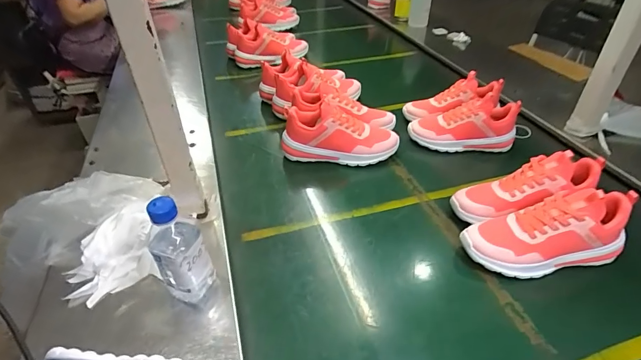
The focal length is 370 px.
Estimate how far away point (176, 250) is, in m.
0.456
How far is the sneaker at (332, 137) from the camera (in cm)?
79.9
